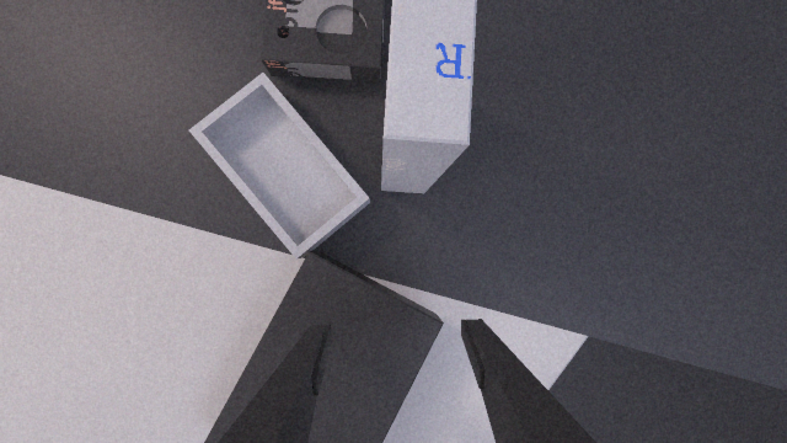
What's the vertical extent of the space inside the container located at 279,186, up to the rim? 1.4 centimeters
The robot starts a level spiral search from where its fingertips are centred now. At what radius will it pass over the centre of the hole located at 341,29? 14.2 centimeters
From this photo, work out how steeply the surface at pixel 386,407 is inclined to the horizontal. 0°
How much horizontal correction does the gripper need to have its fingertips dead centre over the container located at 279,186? 9.0 centimeters
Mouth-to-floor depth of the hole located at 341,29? 0.3 centimeters
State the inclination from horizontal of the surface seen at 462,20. 0°
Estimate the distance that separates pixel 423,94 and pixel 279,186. 11.2 centimeters
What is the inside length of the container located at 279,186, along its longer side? 7.1 centimeters
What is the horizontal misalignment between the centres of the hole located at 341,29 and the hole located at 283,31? 2.8 centimeters
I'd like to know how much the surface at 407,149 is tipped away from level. 90°
